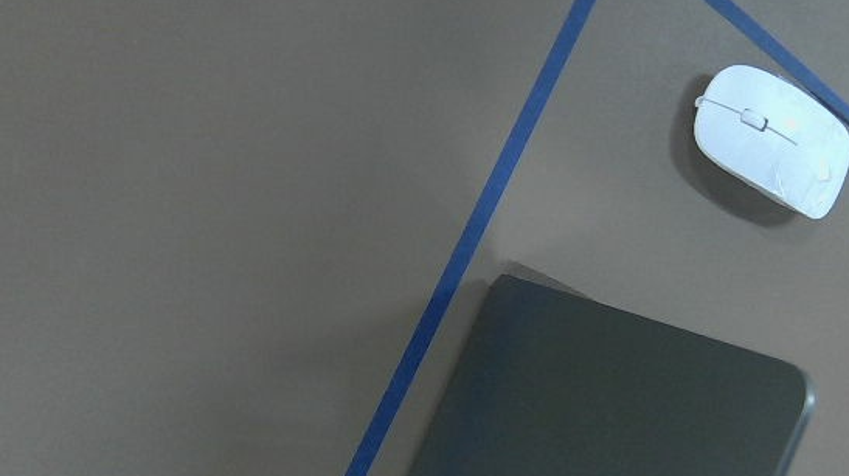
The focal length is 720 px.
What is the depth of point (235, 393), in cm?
31.0
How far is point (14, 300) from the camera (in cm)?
27.0
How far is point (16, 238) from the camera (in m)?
0.267
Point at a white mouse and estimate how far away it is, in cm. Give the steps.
Location: (761, 127)
Endpoints: (747, 181), (802, 91)
Span in the image = sqrt((802 - 747)^2 + (181 - 91)^2) = 105 px
Physical span: about 5.9 cm
Distance from the camera = focal length * physical span / span in the image = 720 * 5.9 / 105 = 40.5 cm
